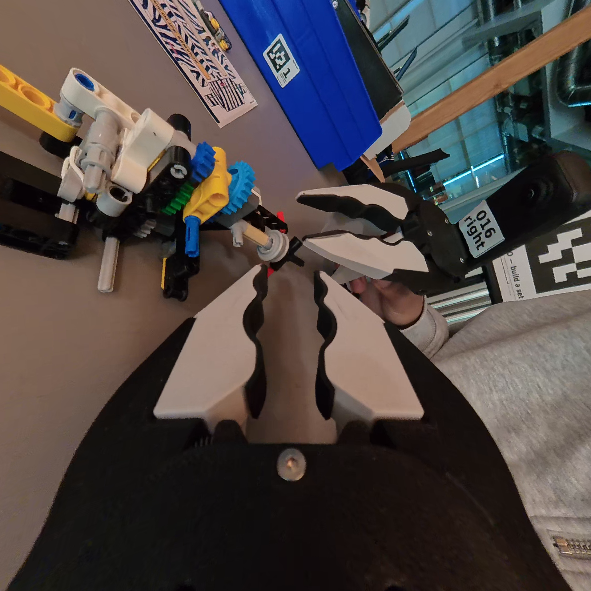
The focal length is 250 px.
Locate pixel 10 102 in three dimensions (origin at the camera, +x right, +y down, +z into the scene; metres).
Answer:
(-0.091, -0.061, 0.079)

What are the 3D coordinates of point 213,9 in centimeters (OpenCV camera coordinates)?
(-8.7, -30.1, 26.1)

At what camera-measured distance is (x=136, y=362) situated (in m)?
0.102

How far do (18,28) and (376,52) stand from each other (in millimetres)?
359

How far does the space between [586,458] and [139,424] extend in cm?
29.3

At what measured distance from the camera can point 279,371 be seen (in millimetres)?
171

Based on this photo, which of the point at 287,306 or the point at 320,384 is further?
the point at 287,306

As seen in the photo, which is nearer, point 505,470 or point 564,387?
point 505,470

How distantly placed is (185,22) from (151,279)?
9.52 inches

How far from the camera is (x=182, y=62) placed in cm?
18.8

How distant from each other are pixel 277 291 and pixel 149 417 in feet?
0.471

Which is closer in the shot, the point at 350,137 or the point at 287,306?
the point at 287,306

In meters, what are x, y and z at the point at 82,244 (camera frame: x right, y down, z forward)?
(-0.085, -0.020, 0.099)

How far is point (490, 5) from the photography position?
394.2cm

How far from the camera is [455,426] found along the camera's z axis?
6.1cm

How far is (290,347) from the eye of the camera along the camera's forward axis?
0.625 ft

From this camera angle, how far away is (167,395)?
0.221 ft

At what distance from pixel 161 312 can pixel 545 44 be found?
3.160 metres

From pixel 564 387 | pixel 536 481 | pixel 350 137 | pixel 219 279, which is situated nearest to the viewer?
pixel 219 279

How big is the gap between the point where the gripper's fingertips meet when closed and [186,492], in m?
0.120

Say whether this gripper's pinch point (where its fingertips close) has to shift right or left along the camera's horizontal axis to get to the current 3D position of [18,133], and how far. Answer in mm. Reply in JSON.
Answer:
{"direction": "left", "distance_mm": 104}

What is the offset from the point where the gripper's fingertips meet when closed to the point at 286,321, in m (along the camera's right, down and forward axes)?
(-0.007, 0.035, 0.044)

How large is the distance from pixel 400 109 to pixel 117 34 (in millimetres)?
349

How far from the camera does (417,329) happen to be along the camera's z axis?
29.0cm

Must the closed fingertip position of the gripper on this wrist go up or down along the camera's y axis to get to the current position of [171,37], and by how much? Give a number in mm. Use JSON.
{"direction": "up", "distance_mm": 181}

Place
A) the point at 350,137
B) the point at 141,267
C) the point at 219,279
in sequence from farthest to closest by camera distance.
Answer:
1. the point at 350,137
2. the point at 219,279
3. the point at 141,267

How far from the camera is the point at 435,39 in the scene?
479.4cm
